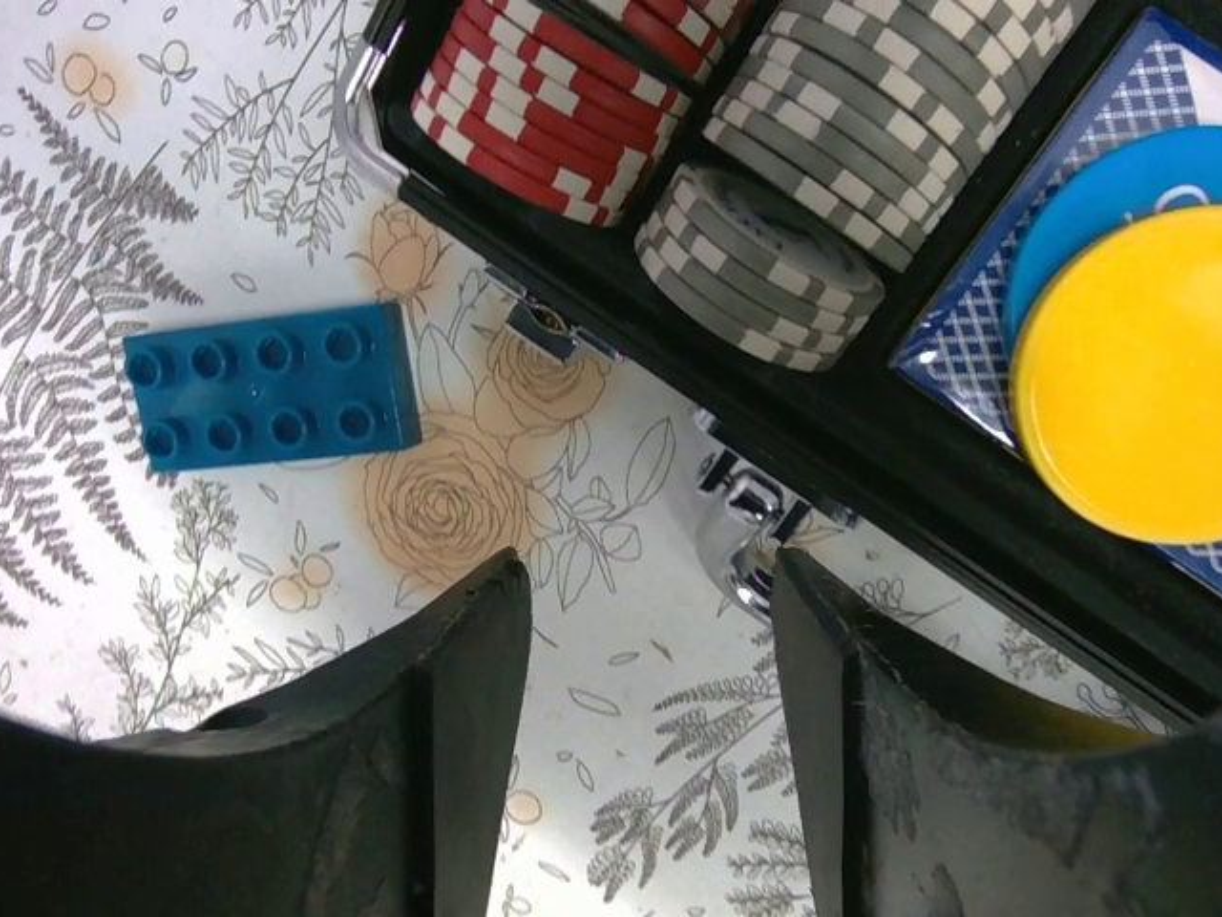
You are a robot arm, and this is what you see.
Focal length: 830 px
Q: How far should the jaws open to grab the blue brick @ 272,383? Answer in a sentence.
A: The span of the blue brick @ 272,383 from edge to edge is 3 cm.
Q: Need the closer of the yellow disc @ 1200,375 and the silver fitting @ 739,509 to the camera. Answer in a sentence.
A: In the comparison between the yellow disc @ 1200,375 and the silver fitting @ 739,509, the closer to the camera is the yellow disc.
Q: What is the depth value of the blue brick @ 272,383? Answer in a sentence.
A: The blue brick @ 272,383 is at a depth of 18 cm.
